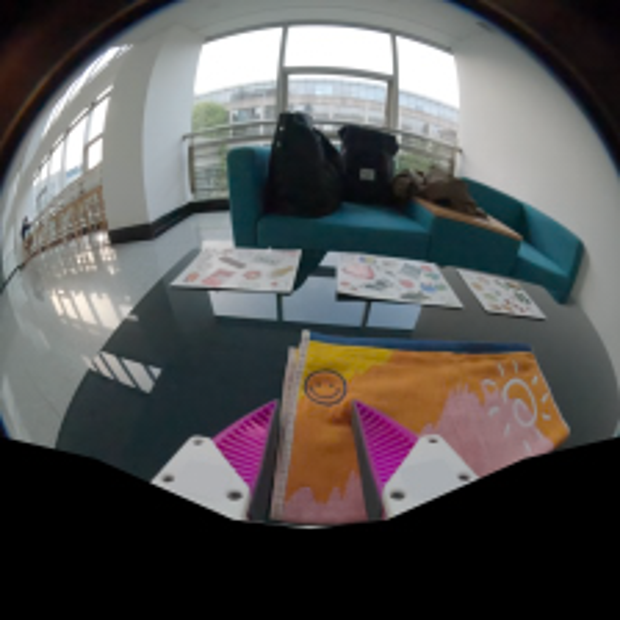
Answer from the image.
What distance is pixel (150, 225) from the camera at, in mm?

Approximately 1930 millimeters

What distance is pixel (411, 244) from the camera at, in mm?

Approximately 759 millimeters

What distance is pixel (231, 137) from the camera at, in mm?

Approximately 2169 millimeters

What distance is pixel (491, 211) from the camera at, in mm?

Approximately 1130 millimeters

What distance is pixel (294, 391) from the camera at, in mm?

Approximately 202 millimeters

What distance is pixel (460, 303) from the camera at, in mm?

Approximately 345 millimeters

